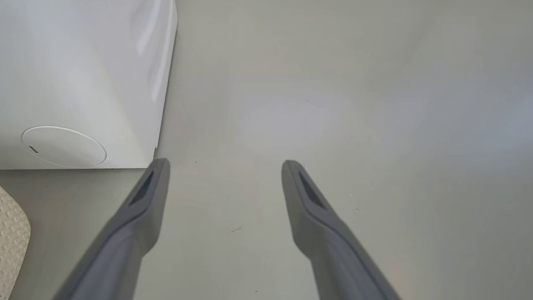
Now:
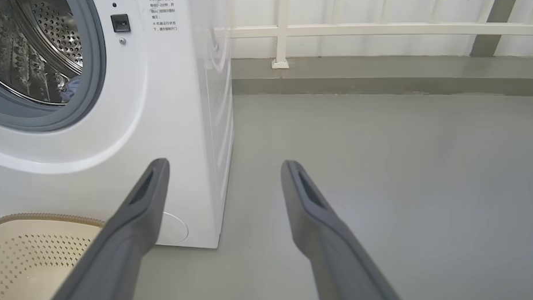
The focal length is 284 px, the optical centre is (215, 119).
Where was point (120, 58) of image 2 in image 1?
out of view
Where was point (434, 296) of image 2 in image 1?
[418, 203]
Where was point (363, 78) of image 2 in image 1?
out of view
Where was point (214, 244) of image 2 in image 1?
[146, 161]
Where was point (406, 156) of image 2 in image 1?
[390, 37]
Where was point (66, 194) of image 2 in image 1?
out of view
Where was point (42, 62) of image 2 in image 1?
out of view
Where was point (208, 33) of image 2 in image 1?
out of view
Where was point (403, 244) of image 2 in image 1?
[384, 142]
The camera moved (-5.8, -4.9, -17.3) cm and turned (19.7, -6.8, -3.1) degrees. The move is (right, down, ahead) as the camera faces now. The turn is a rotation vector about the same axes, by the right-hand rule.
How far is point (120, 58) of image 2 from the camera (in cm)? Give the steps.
Match in image 1: out of view, so can't triangulate
Depth by eye ≈ 38.2 cm
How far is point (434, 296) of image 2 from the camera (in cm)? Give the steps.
Match in image 1: (418, 203)
Lens distortion: too large to triangulate
Depth by eye ≈ 46.4 cm
